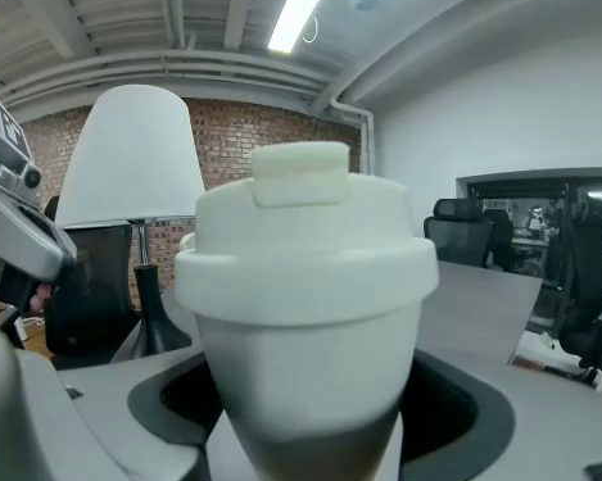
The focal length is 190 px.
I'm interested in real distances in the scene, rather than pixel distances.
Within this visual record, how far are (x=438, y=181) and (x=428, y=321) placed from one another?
1716 mm

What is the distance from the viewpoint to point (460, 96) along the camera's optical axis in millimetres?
1163

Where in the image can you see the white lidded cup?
(303, 303)

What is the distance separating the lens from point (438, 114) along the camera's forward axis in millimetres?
1402

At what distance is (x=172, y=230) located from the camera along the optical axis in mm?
1760

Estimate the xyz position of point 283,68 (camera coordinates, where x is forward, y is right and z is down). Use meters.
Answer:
(1.553, -0.200, -1.701)

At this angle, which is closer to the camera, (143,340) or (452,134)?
(143,340)

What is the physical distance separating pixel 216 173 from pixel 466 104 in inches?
97.05

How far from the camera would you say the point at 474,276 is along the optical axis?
0.58 meters

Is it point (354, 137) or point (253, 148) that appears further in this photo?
point (354, 137)

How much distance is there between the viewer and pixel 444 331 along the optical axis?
29.0 centimetres

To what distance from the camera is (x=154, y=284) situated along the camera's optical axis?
24.8cm

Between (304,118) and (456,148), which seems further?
(304,118)

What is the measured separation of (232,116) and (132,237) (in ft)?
5.31

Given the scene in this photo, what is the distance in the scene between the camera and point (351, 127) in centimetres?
243.9

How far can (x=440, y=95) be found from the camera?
1.33 metres

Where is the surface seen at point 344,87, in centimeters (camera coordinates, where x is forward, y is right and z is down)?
(166.8, 42.8, -157.9)

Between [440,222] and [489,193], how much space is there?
25.60 inches
